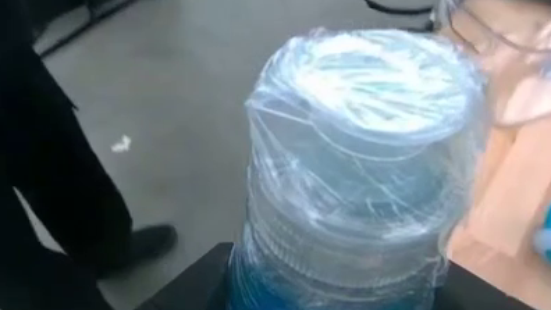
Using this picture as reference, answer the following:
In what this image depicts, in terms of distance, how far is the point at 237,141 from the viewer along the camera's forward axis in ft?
5.509

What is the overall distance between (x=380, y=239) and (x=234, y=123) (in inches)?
66.37

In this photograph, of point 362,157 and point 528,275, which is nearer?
point 362,157

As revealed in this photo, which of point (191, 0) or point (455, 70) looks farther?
point (191, 0)

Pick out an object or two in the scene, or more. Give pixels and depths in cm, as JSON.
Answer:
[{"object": "plastic-wrapped cap", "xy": [365, 96], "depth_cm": 7.4}]

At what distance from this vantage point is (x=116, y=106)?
186.5 centimetres

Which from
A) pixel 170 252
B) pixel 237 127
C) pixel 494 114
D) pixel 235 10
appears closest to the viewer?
pixel 494 114

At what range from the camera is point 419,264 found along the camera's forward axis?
75 mm

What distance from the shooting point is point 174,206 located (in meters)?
1.498

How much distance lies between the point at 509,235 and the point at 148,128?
5.053ft

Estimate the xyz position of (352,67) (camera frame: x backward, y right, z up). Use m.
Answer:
(-0.080, 0.013, 0.015)

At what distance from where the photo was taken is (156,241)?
134.3 centimetres

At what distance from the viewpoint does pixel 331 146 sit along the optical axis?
7.1 cm

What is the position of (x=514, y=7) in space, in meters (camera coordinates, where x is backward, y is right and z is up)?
(-0.638, 0.331, 0.204)

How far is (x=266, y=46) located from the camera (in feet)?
6.736

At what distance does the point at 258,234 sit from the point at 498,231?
391mm

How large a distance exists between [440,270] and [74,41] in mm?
2426

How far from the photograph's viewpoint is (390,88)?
7.6 cm
